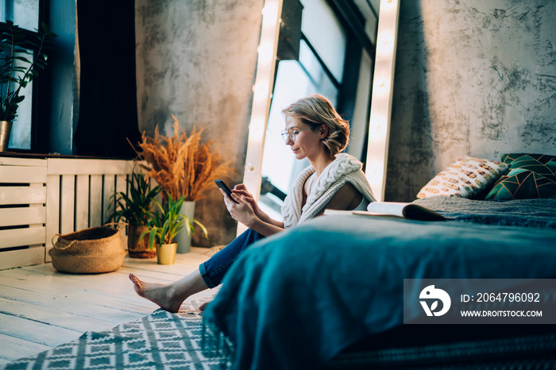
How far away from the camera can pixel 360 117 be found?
9.53ft

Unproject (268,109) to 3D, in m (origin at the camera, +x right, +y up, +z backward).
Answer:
(-0.07, 0.58, -3.27)

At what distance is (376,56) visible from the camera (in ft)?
9.59

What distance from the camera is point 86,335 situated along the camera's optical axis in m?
1.69

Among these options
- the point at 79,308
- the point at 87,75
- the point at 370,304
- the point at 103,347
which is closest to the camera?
the point at 370,304

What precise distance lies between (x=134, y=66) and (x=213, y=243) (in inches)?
67.7

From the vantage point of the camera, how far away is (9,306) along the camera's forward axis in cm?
202

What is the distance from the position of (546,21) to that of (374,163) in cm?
136

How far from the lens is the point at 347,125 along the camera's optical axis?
6.36 ft

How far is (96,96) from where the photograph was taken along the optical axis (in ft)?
11.2

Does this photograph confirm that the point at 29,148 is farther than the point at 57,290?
Yes

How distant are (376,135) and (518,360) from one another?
2.18 m

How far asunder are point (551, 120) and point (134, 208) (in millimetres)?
2910

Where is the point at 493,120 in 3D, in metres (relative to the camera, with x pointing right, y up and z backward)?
(1.41, 0.42, -2.79)

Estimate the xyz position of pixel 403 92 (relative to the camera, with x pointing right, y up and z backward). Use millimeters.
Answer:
(899, 665, -3057)

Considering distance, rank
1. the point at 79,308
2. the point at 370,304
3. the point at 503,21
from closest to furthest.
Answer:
the point at 370,304 → the point at 79,308 → the point at 503,21

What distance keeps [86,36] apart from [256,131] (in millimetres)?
1551

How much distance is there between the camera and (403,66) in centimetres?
306

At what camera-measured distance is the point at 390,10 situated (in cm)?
292

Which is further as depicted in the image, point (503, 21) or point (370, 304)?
point (503, 21)

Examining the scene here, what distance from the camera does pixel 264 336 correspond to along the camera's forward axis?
2.52 ft

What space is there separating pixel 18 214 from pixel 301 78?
84.4 inches

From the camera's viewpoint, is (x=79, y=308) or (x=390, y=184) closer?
(x=79, y=308)
